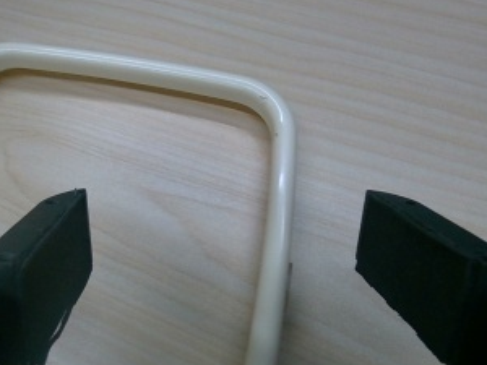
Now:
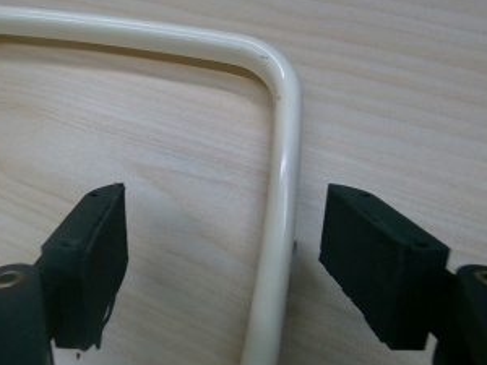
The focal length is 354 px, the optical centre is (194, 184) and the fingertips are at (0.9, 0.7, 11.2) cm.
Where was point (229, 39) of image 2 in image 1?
[230, 80]
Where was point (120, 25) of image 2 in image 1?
[133, 63]
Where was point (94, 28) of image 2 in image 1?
[110, 65]
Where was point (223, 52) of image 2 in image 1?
[225, 91]
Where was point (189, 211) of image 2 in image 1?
[196, 234]
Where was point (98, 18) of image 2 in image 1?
[113, 57]
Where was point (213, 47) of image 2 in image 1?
[217, 87]
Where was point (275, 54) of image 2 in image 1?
[272, 94]
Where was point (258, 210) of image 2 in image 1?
[257, 233]
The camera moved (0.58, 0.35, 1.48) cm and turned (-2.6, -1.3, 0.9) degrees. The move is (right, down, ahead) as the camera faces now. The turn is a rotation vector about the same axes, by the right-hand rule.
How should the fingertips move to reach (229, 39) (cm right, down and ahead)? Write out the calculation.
Match in image 1: (230, 80)
Lens distortion: small
Without the rotation = (230, 80) rotated by (2.6, 1.3, -0.9) degrees = (237, 61)
Shift in y = 61 − 39 = 22 px
Pixels from centre = 61 − 184 = -123 px
Depth = (focal length × move down − pixels from centre × move ahead) / shift = (354 × 0.35 − (-123) × 1.48) / 22 = (123.9 − (-182.04)) / 22 = 305.94 / 22 = 13.9 cm
Right of the camera = (x − centre x) × depth / focal length = (229 − 194) × 13.9 / 354 = 1.4 cm
Down from the camera = (y − centre y) × depth / focal length = (39 − 184) × 13.9 / 354 = -5.7 cm
Offset = (right, down, depth) − fingertips = (1.4, -5.7, 13.9) − (0.9, 0.7, 11.2) = (0.5, -6.4, 2.7) cm
Would the fingertips close on that exact spot? no
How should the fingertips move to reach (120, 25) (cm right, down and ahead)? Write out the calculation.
Match in image 1: (133, 63)
Lens distortion: small
Without the rotation = (133, 63) rotated by (2.6, 1.3, -0.9) degrees = (138, 46)
Shift in y = 46 − 25 = 21 px
Pixels from centre = 46 − 184 = -138 px
Depth = (focal length × move down − pixels from centre × move ahead) / shift = (354 × 0.35 − (-138) × 1.48) / 21 = (123.9 − (-204.24)) / 21 = 328.14 / 21 = 15.6 cm
Right of the camera = (x − centre x) × depth / focal length = (120 − 194) × 15.6 / 354 = -3.3 cm
Down from the camera = (y − centre y) × depth / focal length = (25 − 184) × 15.6 / 354 = -7.0 cm
Offset = (right, down, depth) − fingertips = (-3.3, -7.0, 15.6) − (0.9, 0.7, 11.2) = (-4.2, -7.7, 4.4) cm
Would the fingertips close on that exact spot? no
